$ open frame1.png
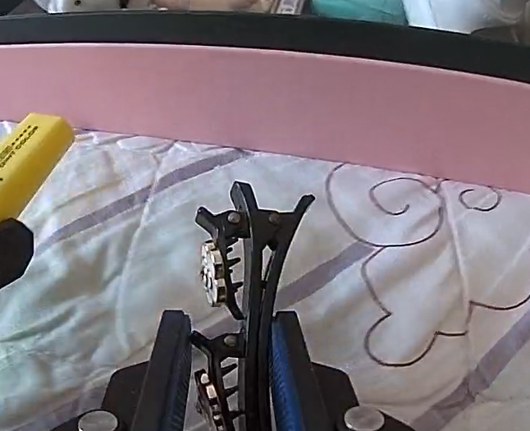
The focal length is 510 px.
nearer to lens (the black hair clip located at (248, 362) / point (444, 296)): black hair clip located at (248, 362)
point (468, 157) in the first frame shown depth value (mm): 174
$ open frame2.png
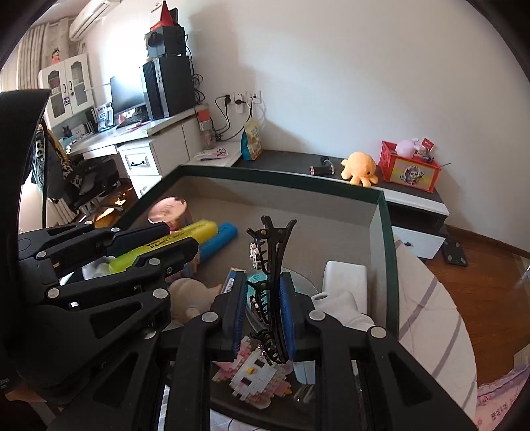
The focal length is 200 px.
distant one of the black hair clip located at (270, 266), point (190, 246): point (190, 246)
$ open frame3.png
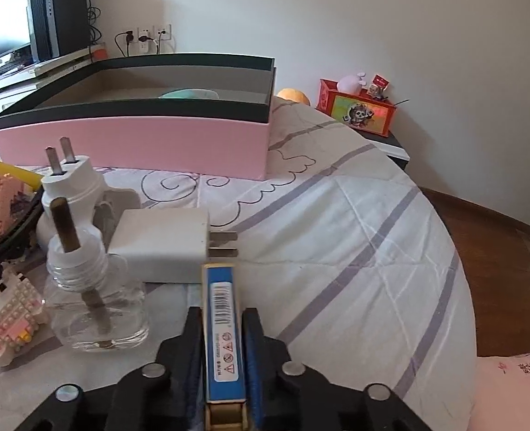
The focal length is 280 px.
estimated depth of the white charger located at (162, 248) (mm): 128
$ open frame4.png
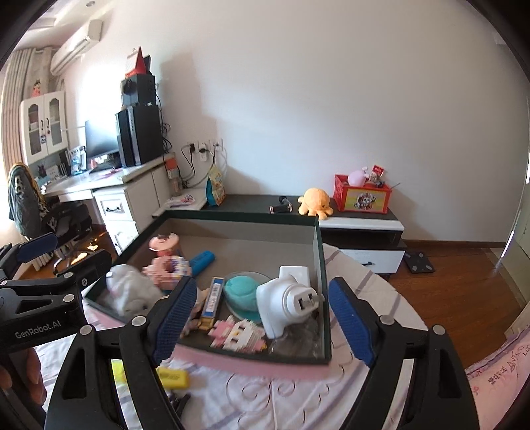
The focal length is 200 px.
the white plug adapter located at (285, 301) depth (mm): 175
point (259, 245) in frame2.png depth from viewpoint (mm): 125
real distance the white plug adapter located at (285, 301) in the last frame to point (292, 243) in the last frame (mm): 183
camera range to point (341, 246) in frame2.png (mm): 220
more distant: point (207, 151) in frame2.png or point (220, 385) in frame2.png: point (207, 151) in frame2.png
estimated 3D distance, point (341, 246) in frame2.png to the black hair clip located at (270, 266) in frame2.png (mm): 135
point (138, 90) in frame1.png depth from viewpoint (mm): 197
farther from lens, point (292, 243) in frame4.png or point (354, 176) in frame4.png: point (354, 176) in frame4.png
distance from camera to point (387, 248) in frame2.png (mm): 156
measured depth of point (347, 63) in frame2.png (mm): 748
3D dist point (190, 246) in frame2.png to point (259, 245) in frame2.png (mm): 51
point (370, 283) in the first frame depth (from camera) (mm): 155
